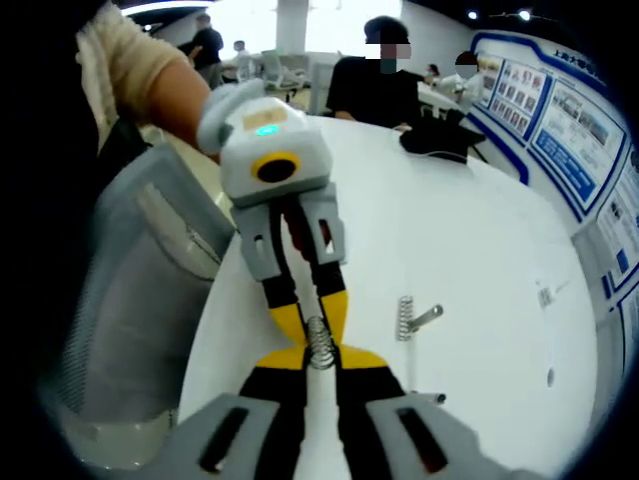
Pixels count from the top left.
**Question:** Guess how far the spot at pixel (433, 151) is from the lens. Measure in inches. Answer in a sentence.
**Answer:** Seen from the camera, the spot at pixel (433, 151) lies at a depth of 18.4 inches.

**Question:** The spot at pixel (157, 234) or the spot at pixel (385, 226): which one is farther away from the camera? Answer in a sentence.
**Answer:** Between the spot at pixel (157, 234) and the spot at pixel (385, 226), the one lying at greater depth is the spot at pixel (385, 226).

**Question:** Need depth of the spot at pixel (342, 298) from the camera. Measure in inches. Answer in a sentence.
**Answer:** The spot at pixel (342, 298) lies at roughly 6.0 inches from the camera.

